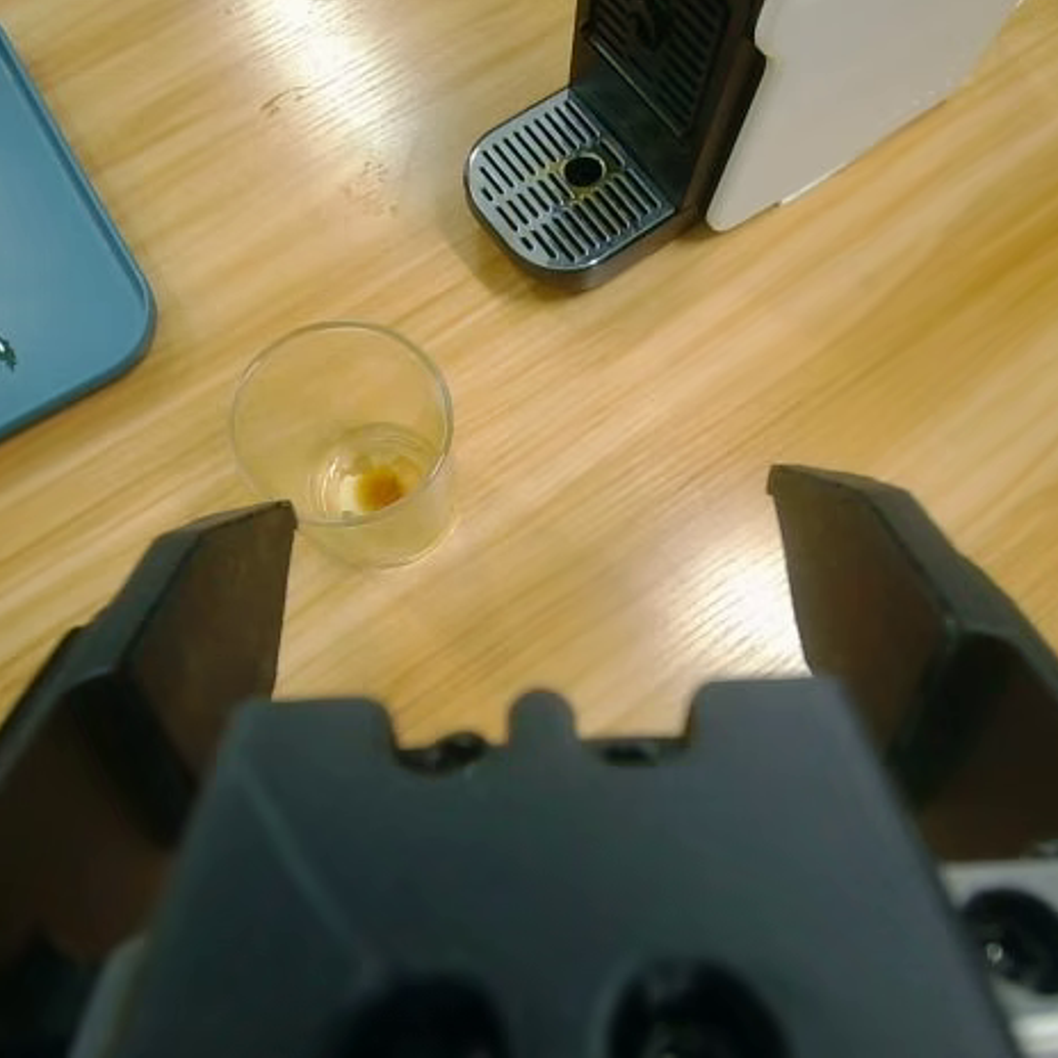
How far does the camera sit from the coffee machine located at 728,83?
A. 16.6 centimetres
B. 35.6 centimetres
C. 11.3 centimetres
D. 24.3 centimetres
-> D
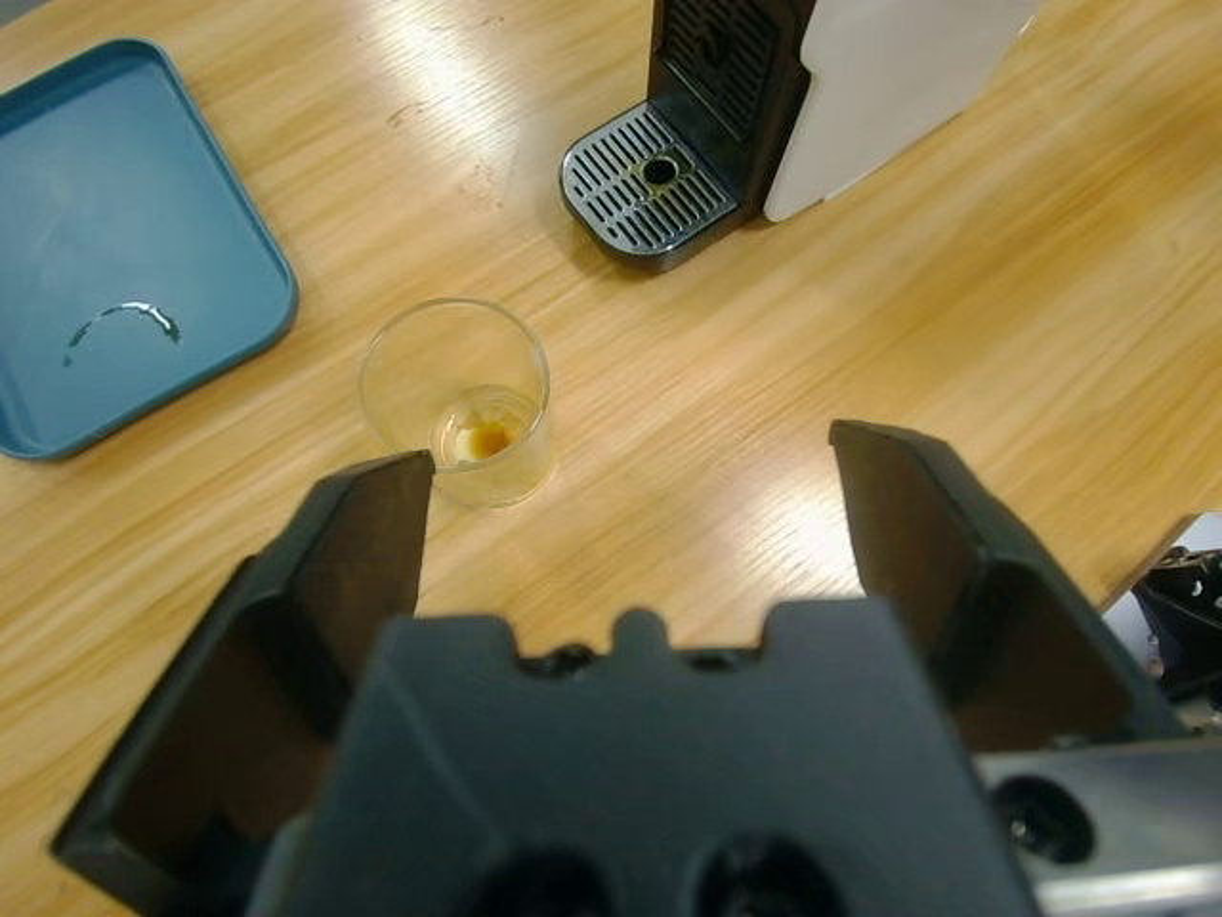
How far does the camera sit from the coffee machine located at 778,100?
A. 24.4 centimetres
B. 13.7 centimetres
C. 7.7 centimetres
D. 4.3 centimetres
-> A
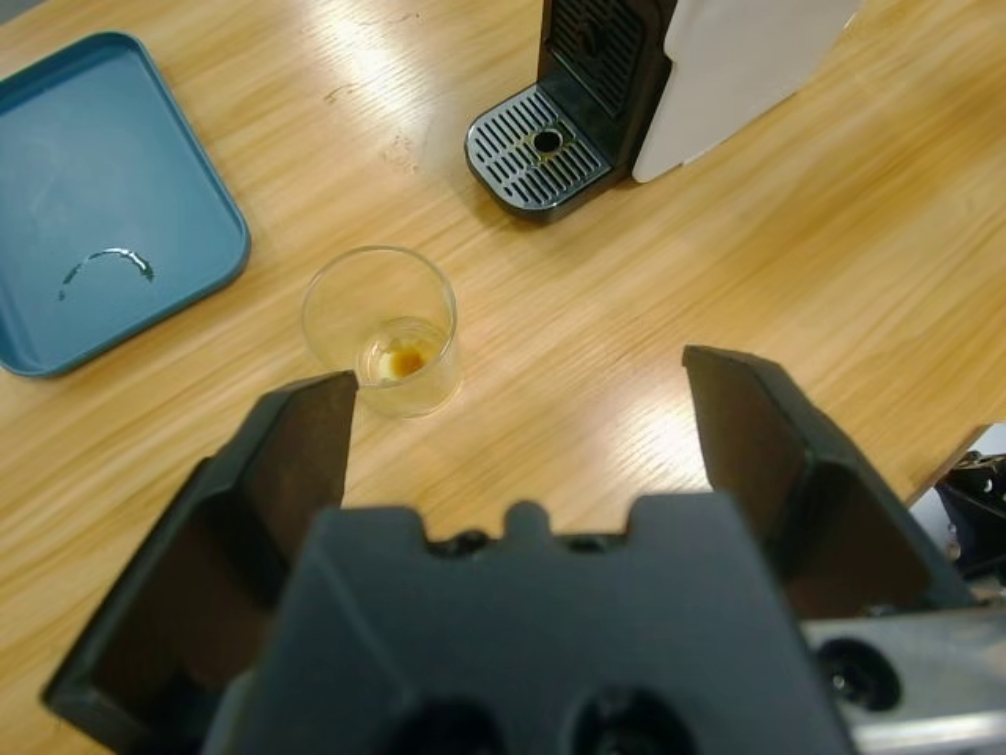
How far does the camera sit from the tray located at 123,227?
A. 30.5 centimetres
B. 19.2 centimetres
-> A
